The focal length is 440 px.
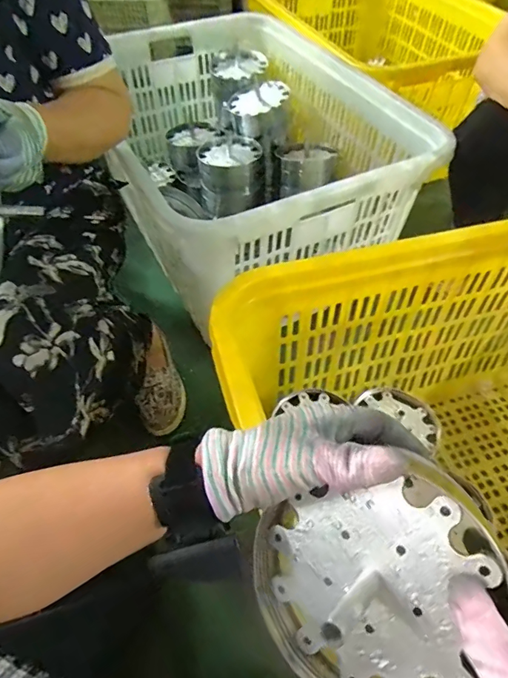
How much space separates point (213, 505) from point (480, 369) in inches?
32.50

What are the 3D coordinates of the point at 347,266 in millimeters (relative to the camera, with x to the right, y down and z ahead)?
(132, -102, 626)

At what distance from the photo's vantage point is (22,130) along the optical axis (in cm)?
50.0

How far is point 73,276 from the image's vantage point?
2.068 feet

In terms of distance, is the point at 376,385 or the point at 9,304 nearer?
the point at 9,304

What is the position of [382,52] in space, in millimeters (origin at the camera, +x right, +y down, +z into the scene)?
(482, -1076, 1671)

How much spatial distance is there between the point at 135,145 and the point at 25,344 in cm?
94.5

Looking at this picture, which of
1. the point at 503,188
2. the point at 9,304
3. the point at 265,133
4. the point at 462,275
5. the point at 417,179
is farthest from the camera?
the point at 265,133

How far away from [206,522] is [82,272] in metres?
0.465

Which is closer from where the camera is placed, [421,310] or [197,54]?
[421,310]

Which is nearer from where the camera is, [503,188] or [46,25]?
[46,25]

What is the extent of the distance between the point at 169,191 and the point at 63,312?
79.7cm

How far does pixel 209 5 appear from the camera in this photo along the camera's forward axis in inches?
76.85

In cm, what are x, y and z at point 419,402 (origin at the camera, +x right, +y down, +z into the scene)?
(31.7, 12.2, 85.3)

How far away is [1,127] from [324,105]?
2.878 feet

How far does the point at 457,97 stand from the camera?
1175 mm

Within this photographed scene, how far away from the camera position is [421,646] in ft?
0.883

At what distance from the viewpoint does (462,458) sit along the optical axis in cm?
86.6

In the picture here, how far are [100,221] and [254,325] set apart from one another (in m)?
0.356

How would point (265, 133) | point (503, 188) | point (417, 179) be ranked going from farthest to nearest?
point (265, 133) > point (503, 188) > point (417, 179)

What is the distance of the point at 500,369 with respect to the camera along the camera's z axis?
971mm

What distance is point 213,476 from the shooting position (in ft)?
1.007

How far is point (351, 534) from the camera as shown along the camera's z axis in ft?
0.961
